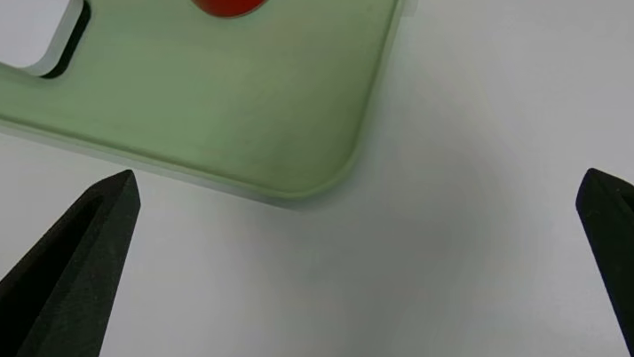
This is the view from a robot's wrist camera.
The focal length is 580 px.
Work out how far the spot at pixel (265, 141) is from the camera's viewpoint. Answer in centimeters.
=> 30.0 cm
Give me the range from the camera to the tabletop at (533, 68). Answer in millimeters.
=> 278 mm
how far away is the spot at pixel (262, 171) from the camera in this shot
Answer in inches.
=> 11.7 in
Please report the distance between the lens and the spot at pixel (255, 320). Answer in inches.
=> 11.1 in
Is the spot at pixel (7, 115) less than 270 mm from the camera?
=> no
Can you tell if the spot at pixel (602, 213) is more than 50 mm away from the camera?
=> yes
